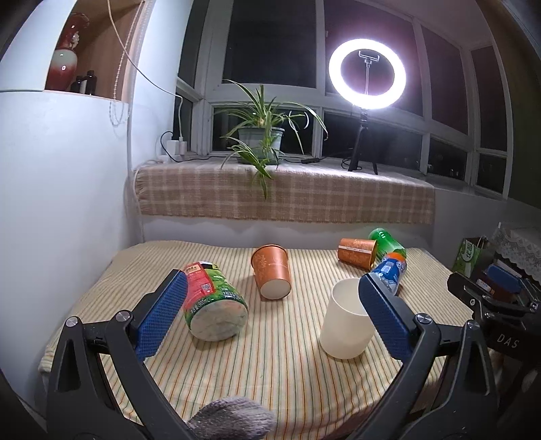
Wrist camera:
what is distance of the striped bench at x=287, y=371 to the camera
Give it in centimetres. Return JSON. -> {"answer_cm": 20.2}
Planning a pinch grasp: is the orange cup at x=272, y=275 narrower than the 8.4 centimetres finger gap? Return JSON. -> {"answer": true}
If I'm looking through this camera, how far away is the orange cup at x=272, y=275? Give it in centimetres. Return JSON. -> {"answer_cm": 32.5}
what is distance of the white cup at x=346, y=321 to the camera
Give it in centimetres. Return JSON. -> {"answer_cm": 19.4}
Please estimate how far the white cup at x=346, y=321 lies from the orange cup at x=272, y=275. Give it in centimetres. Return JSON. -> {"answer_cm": 15.4}
